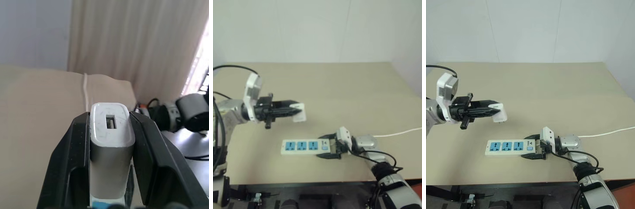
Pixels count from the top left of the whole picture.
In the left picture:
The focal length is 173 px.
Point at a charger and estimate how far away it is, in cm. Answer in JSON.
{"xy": [112, 139], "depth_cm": 7.9}
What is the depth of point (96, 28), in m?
1.355
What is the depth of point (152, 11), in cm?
124.3
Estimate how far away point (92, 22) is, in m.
1.327
